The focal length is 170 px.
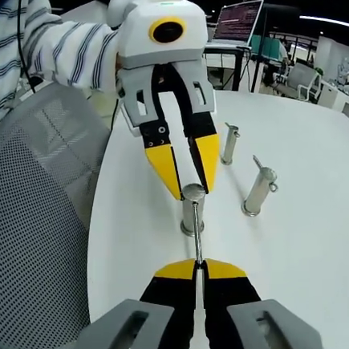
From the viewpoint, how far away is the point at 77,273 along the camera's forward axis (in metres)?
0.166

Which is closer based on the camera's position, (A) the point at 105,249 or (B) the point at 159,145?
(B) the point at 159,145

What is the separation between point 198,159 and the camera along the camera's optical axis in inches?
5.42

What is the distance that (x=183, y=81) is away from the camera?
13.9 cm

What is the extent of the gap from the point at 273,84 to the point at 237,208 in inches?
110.38

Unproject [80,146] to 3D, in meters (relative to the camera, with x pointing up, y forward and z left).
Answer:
(0.051, 0.267, 0.167)

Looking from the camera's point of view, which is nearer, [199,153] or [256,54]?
[199,153]

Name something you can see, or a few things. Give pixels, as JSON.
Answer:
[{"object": "metal pin", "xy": [197, 234]}]

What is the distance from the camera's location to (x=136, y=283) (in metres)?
0.141

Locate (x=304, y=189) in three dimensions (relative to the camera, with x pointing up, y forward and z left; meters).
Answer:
(-0.021, 0.212, -0.205)

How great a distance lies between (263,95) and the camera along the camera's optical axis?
0.535 m

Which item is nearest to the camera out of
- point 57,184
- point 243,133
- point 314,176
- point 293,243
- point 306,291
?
point 306,291

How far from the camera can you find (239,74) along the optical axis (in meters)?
0.705

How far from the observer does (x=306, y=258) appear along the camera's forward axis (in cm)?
13.8

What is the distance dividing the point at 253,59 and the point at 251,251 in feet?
6.577

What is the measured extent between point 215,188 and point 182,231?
77 mm

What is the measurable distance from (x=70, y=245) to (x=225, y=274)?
7.98 inches

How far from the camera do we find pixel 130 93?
13.2cm
